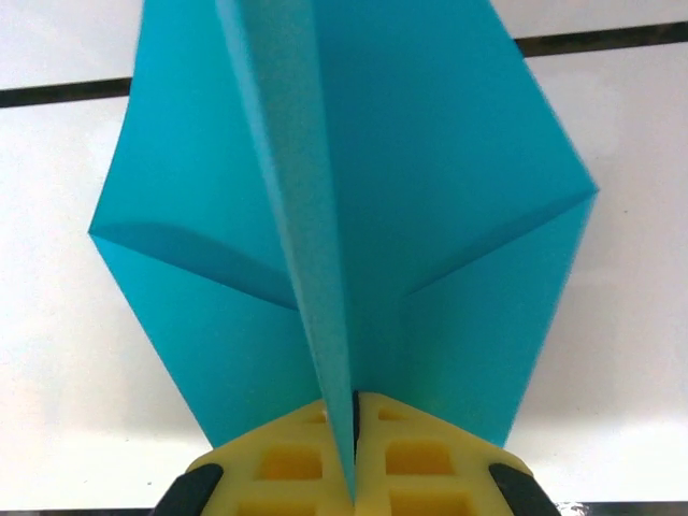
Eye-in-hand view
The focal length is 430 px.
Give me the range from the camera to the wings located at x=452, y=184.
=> Looks like 0.081 meters.
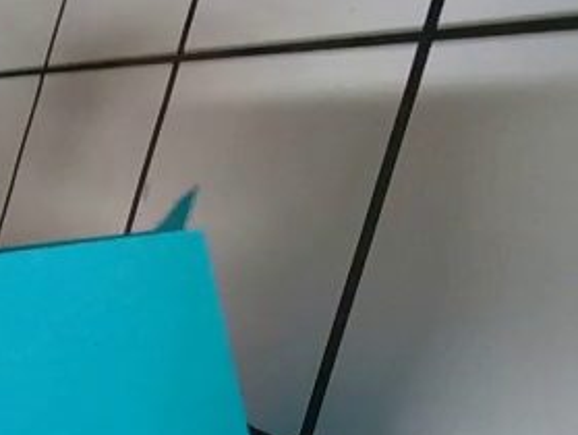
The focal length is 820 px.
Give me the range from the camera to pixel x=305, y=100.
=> Looks like 0.220 meters.
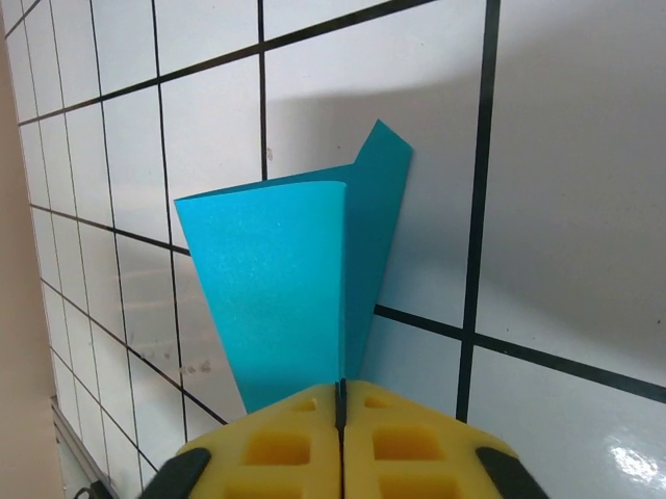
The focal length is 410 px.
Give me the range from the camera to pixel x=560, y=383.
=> Looks like 0.109 meters.
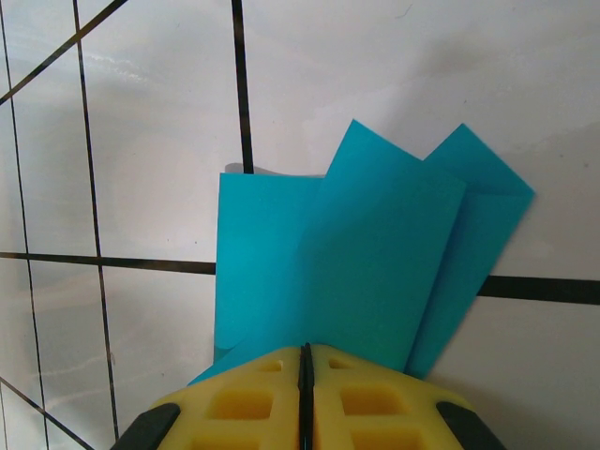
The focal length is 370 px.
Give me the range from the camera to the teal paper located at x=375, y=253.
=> Looks like 0.078 meters.
